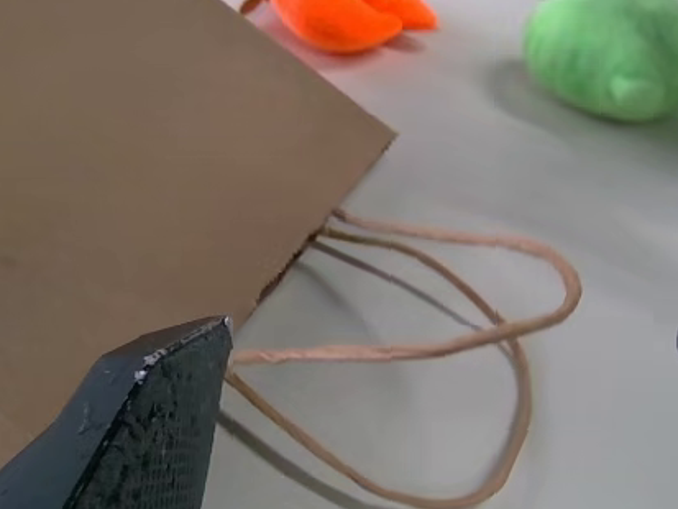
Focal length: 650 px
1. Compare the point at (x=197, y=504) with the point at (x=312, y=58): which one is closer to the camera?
point at (x=197, y=504)
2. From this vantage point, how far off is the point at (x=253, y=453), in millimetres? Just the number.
182
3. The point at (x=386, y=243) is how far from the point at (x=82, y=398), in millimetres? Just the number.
181
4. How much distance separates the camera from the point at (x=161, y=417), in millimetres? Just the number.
74
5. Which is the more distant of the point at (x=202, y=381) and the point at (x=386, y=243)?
point at (x=386, y=243)
